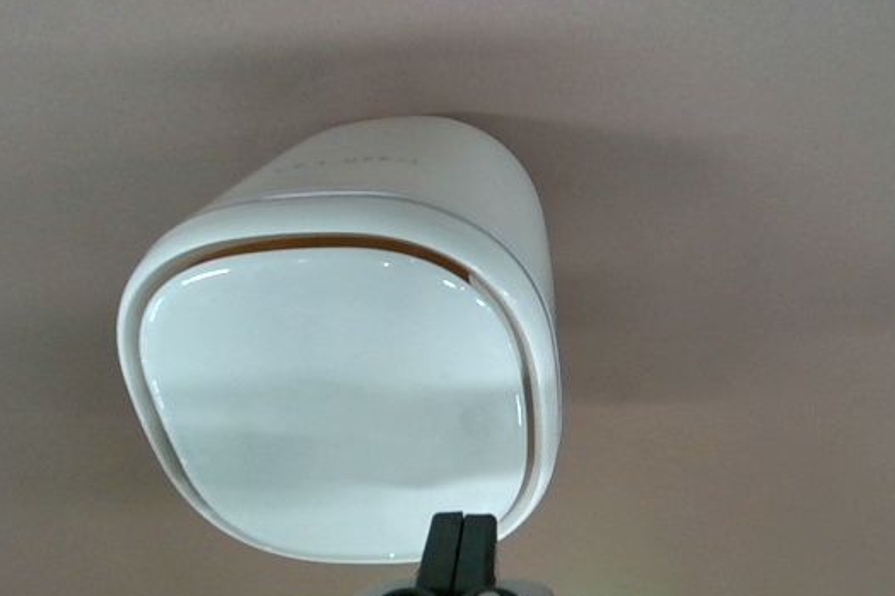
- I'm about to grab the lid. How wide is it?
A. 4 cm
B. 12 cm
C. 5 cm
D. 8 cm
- B
